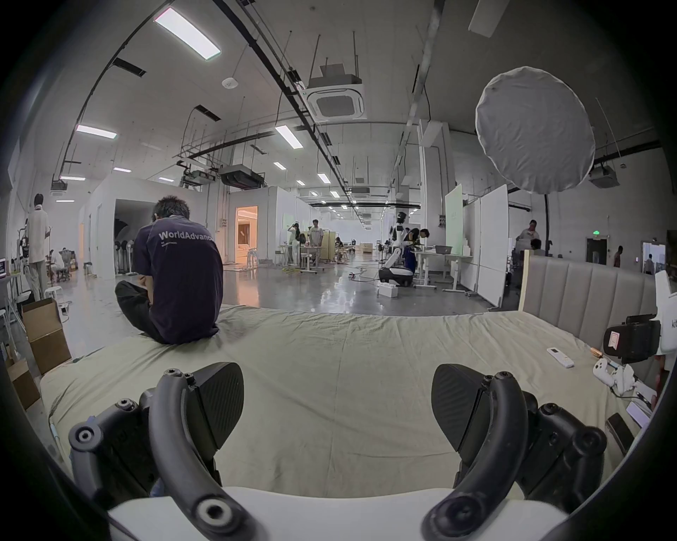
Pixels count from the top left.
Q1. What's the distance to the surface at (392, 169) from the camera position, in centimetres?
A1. 703.4

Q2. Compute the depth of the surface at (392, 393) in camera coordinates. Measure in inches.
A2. 16.9

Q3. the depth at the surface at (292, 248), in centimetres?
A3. 662.4

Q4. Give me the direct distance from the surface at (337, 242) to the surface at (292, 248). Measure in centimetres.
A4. 160.6

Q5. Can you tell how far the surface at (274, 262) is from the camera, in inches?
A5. 271.9

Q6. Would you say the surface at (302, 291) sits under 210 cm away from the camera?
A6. no

